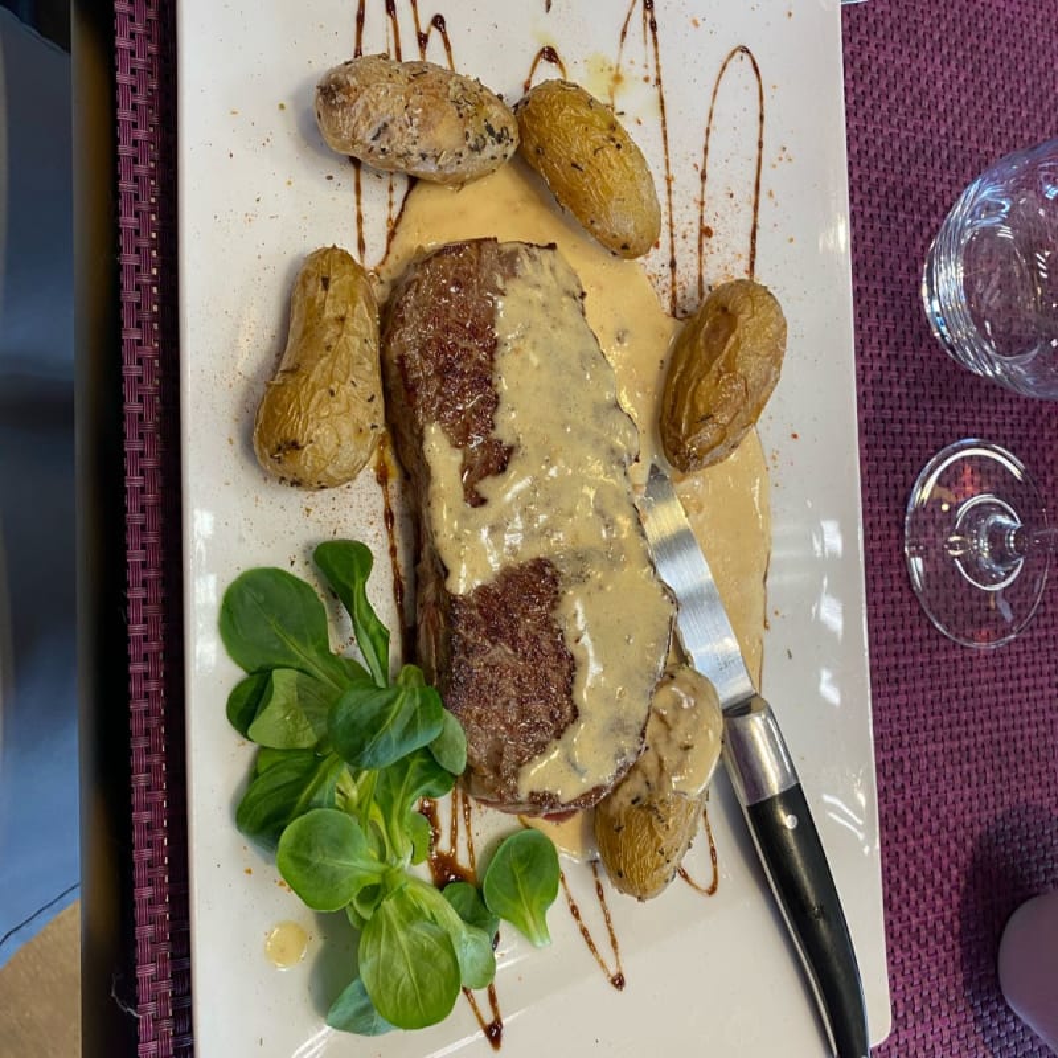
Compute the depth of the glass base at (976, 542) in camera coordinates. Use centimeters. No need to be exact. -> 55 cm
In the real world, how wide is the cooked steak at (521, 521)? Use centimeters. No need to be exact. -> 6 cm
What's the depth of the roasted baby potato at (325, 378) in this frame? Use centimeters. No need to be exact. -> 43 cm
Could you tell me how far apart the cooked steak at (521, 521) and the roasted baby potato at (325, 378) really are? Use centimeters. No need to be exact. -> 7 cm
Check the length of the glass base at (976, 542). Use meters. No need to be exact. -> 0.07 m
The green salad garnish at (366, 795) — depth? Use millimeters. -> 437 mm
